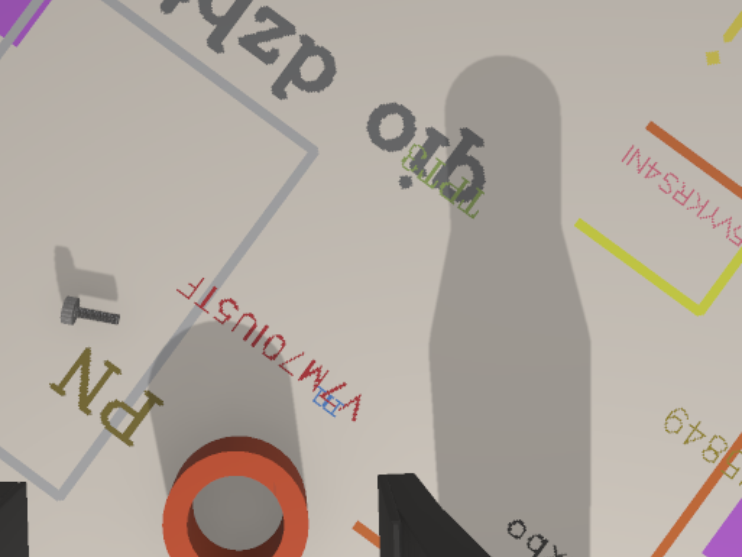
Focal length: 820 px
hand lined up w/ the point at column 300, row 236 to within 30 mm? (Y/N)
N
hand lined up w/ the bolt at column 77, row 311 to within 45 mm? (Y/N)
N
hand lined up w/ the roll of tape at column 246, row 463 to within 50 mm? (Y/N)
Y
my fingertips and the point at column 725, row 499, less than 500 mm apart? (Y/N)
Y
70 mm forward along the gripper axis — would that still leave it short of the bolt at column 77, row 311? (Y/N)
Y
